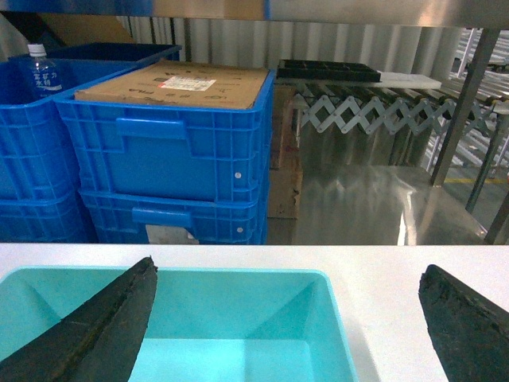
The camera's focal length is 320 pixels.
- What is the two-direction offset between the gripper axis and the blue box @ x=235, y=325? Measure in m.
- 0.038m left, then 0.230m down.
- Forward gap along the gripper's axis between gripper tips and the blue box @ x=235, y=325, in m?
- 0.160m.
